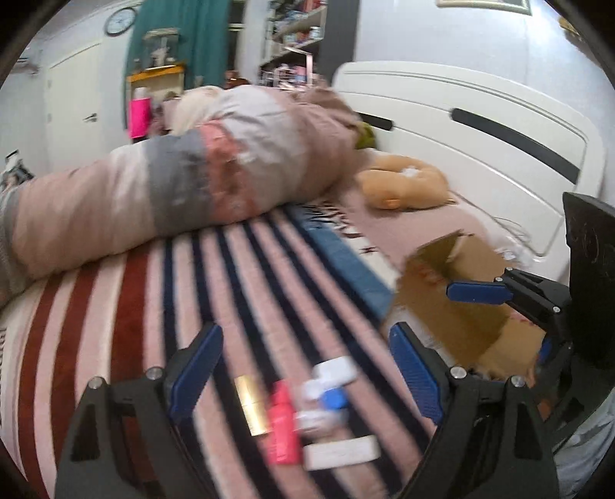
Of the pair point (465, 299) and point (448, 161), the one farther out is point (448, 161).
Of the pair point (395, 92) and point (353, 356), the one farther out is point (395, 92).
Of the pair point (299, 95) and point (374, 144), the one farther out is point (374, 144).
Relative to the camera, point (297, 425) sits at a depth of 22.7 cm.
Straight-line distance, point (465, 299) to point (448, 161): 79.0 cm.
